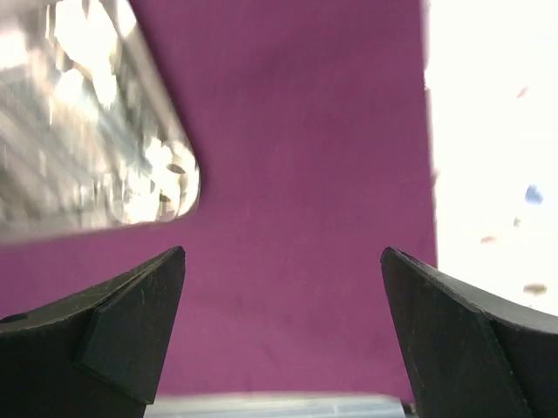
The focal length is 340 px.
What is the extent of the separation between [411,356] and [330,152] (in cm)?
14.4

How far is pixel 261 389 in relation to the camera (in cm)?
42.6

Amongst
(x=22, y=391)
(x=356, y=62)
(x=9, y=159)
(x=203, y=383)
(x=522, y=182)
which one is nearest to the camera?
(x=22, y=391)

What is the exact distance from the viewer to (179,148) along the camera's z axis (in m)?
0.231

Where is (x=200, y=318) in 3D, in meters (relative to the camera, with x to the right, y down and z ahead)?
(-0.087, 0.106, 0.349)

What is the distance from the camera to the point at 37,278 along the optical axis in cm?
33.3

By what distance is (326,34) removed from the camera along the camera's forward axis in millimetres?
186

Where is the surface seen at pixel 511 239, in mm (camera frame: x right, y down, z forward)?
(170, 19, 257)

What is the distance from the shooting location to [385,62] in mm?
191

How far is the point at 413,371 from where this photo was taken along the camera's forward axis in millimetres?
113

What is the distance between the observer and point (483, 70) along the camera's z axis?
7.45 inches

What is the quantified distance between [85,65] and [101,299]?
17.8cm

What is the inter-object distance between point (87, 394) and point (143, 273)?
0.129ft

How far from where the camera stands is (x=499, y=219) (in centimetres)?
24.7

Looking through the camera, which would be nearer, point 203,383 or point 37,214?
point 37,214

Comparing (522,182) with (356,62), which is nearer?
(356,62)

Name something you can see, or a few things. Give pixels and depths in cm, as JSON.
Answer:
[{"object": "tray", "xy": [78, 131], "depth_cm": 23.1}]
